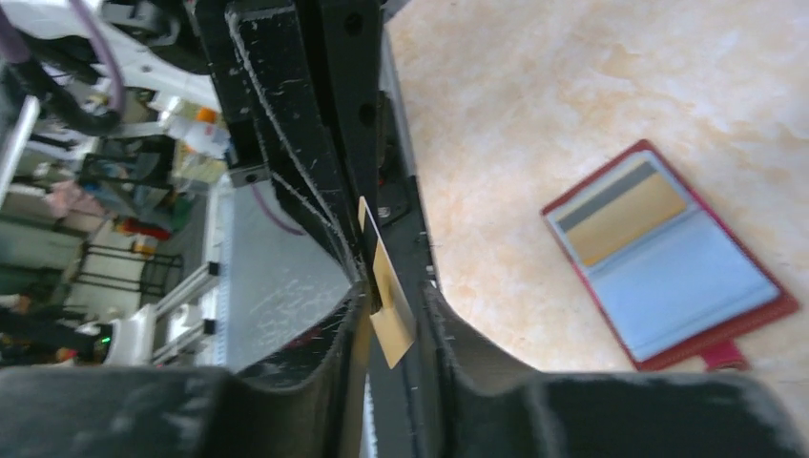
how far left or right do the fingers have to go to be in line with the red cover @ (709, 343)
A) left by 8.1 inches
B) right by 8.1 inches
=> B) right by 8.1 inches
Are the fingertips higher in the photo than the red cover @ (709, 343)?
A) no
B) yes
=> B) yes
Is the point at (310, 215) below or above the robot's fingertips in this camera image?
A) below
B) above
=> B) above
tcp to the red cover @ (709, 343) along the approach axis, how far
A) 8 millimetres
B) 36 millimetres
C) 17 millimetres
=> B) 36 millimetres
